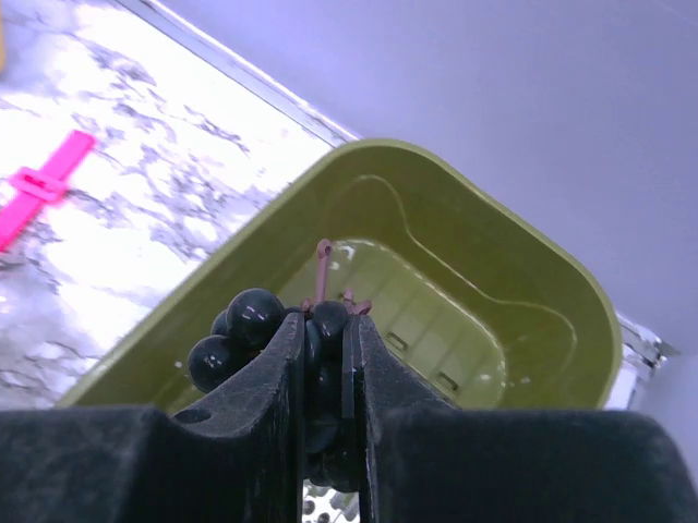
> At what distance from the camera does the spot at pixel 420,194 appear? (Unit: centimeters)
42.3 cm.
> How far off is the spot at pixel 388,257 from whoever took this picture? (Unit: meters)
0.514 m.
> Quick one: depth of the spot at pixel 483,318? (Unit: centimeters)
49.8 cm.
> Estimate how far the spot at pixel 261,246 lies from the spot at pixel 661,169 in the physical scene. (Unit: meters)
0.358 m.
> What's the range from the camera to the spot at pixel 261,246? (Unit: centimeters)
35.5 cm.
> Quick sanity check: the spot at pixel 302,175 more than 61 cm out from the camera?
No.
